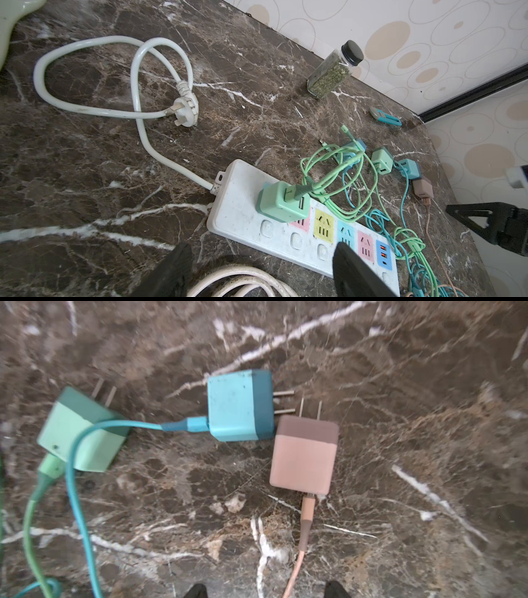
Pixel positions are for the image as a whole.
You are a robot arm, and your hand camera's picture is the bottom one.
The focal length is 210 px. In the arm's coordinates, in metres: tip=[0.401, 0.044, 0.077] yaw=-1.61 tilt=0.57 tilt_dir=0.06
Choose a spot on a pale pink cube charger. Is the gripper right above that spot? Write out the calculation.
Pale pink cube charger: at (303, 456)
Going straight down, the gripper lands at: (269, 555)
Offset right in the image ≈ 0.023 m
Offset up in the image ≈ 0.066 m
Image right, in the arm's axes = (cos(yaw), sin(yaw)) = (cos(-1.61), sin(-1.61)) = (-0.039, -0.999)
Image up, in the arm's axes = (-sin(yaw), cos(yaw)) = (0.999, -0.039)
Move = offset right × image right + offset up × image up = 0.023 × (-0.039, -0.999) + 0.066 × (0.999, -0.039) = (0.065, -0.026) m
Goal = tip + move = (0.401, 0.044) + (0.065, -0.026) = (0.466, 0.018) m
Distance to move = √(0.065² + (-0.026)²) = 0.070 m
Lined up (within 0.02 m)? 0.070 ≥ 0.02, so no
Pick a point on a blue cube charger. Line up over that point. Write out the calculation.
Blue cube charger: at (240, 405)
Going straight down, the gripper lands at: (269, 555)
Offset right in the image ≈ -0.018 m
Offset up in the image ≈ 0.098 m
Image right, in the arm's axes = (cos(yaw), sin(yaw)) = (cos(-1.61), sin(-1.61)) = (-0.039, -0.999)
Image up, in the arm's axes = (-sin(yaw), cos(yaw)) = (0.999, -0.039)
Move = offset right × image right + offset up × image up = -0.018 × (-0.039, -0.999) + 0.098 × (0.999, -0.039) = (0.099, 0.014) m
Goal = tip + move = (0.401, 0.044) + (0.099, 0.014) = (0.500, 0.058) m
Distance to move = √(0.099² + 0.014²) = 0.100 m
Lined up before the move (within 0.02 m)? 0.100 ≥ 0.02, so no
